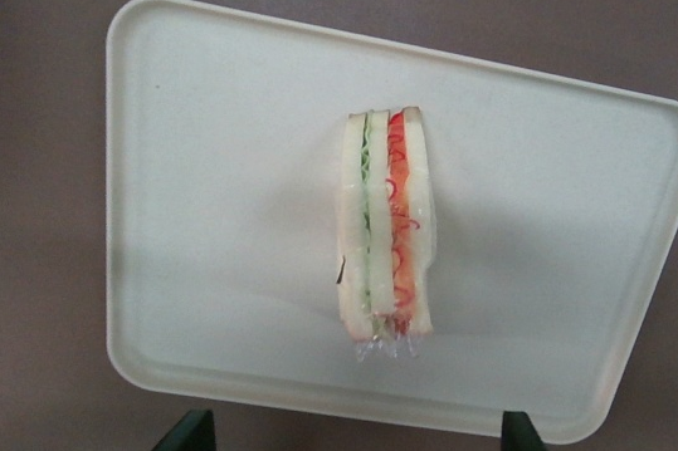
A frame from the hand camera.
Estimate how far the cream rectangular tray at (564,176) sits to the left or right of the gripper tips. Answer in a sentence.
Answer:
To line the gripper up with the cream rectangular tray, it needs to move 12.4 centimeters right.
how far forward must the claw go to be level with the cream rectangular tray
Answer in a sentence.
Answer:
In the pointing direction, the distance still to close between the jaws and the cream rectangular tray is 17.8 centimeters.
